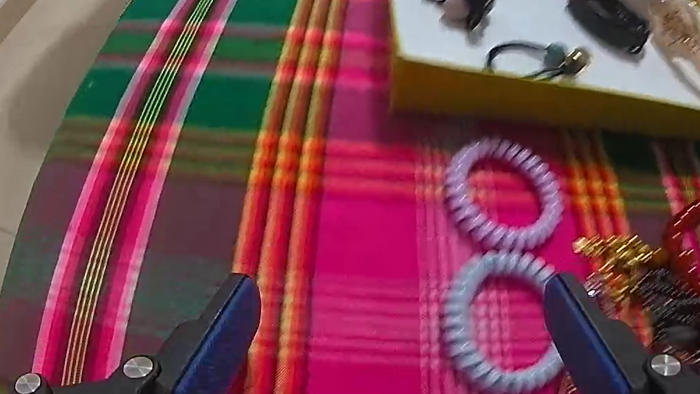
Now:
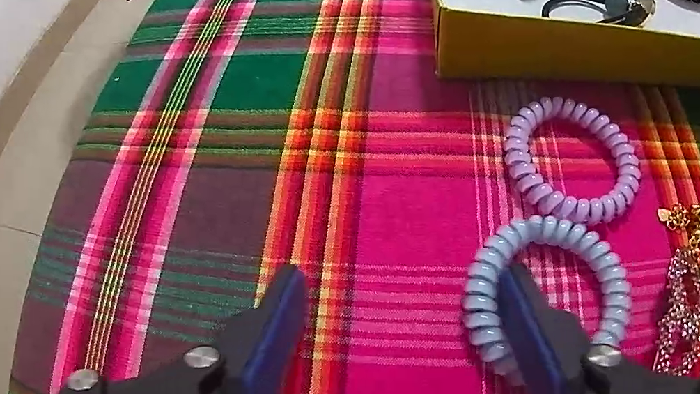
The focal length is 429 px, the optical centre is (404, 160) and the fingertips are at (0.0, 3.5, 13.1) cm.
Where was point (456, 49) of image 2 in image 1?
[408, 91]
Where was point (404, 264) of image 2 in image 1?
[356, 276]
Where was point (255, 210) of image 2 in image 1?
[226, 223]
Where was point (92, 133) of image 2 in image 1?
[65, 136]
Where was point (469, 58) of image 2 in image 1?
[419, 99]
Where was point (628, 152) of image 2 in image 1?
[554, 189]
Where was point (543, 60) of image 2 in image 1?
[485, 103]
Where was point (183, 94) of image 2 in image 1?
[157, 107]
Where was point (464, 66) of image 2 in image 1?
[415, 105]
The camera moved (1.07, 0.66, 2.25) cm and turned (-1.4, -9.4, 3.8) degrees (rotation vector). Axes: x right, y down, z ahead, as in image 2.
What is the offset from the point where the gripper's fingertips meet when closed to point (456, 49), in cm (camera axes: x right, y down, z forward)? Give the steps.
Same point in image 1: (408, 91)
Lens distortion: too large to triangulate
Depth ~ 16.1 cm
Right of the camera = (x - centre x) * depth / focal length = (456 - 404) * 16.1 / 429 = 2.0 cm
Down from the camera = (y - centre y) * depth / focal length = (49 - 160) * 16.1 / 429 = -4.2 cm
From the fingertips = (right, down, depth) - fingertips = (2.0, -4.2, 16.1) - (0.0, 3.5, 13.1) = (2.0, -7.7, 3.0) cm
Between the fingers? no
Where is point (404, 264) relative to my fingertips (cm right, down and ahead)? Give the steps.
Same point in image 1: (356, 276)
Lens distortion: small
Corrected for the turn = (356, 276) rotated by (1.4, 9.4, -3.8) degrees = (434, 265)
Shift in x = 434 - 404 = 30 px
Pixels from centre = 434 - 404 = 30 px
Depth = (focal length * move right - pixels from centre * move ahead) / shift = (429 * 1.07 - 30 * 2.25) / 30 = (459.03 - 67.5) / 30 = 391.53 / 30 = 13.1 cm
Right of the camera = (x - centre x) * depth / focal length = (404 - 404) * 13.1 / 429 = 0.0 cm
Down from the camera = (y - centre y) * depth / focal length = (264 - 160) * 13.1 / 429 = 3.2 cm
From the fingertips = (right, down, depth) - fingertips = (0.0, 3.2, 13.1) - (0.0, 3.5, 13.1) = (0.0, -0.3, 0.0) cm
Between the fingers? yes
